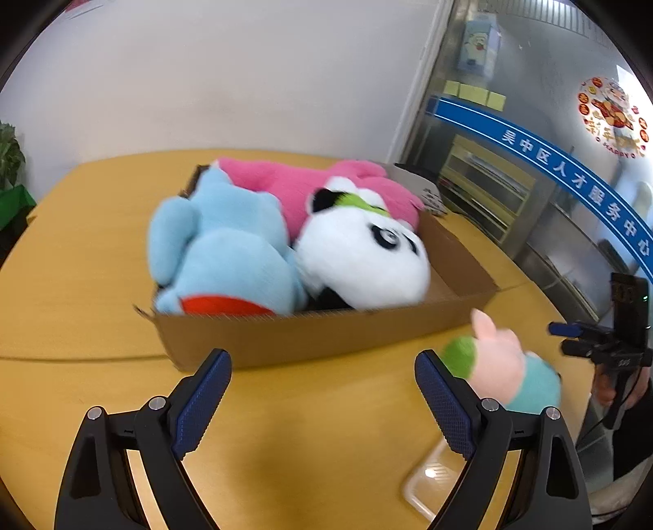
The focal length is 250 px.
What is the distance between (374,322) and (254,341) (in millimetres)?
111

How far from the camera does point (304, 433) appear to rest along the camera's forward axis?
0.647 ft

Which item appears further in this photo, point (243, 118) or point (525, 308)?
point (243, 118)

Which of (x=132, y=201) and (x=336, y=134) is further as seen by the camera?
(x=336, y=134)

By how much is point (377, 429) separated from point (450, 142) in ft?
3.69

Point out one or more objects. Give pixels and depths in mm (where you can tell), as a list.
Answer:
- clear phone case [433,485]
- cardboard box [327,334]: 222 mm
- blue plush [229,261]: 177 mm
- pink plush [294,184]: 357 mm
- panda [363,261]: 221 mm

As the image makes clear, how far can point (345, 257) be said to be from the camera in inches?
8.80

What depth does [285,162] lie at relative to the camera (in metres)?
0.76

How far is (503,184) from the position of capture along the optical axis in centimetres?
70.5

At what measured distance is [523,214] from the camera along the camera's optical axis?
65.6cm

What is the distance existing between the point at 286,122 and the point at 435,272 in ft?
2.44

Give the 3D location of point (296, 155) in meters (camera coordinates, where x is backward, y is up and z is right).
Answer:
(-0.860, 0.471, -0.099)

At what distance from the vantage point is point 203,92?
587mm

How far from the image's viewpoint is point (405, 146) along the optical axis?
1.02 meters

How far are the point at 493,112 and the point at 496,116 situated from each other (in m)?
0.03

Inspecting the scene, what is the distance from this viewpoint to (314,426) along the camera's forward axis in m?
0.20

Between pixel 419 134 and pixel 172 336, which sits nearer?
pixel 172 336

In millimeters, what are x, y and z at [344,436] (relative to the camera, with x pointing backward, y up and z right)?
(-203, -148, 21)
